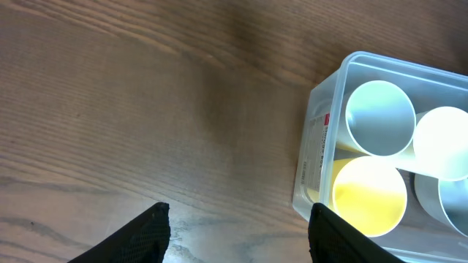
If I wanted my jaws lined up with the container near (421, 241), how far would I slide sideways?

25 centimeters to the right

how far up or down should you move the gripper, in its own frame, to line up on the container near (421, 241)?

20 centimeters down

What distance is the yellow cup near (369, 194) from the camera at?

approximately 24 centimeters

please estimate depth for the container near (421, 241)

approximately 32 centimeters

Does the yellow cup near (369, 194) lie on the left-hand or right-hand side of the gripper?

right

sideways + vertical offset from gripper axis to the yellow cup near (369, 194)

14 centimeters to the right and 9 centimeters down

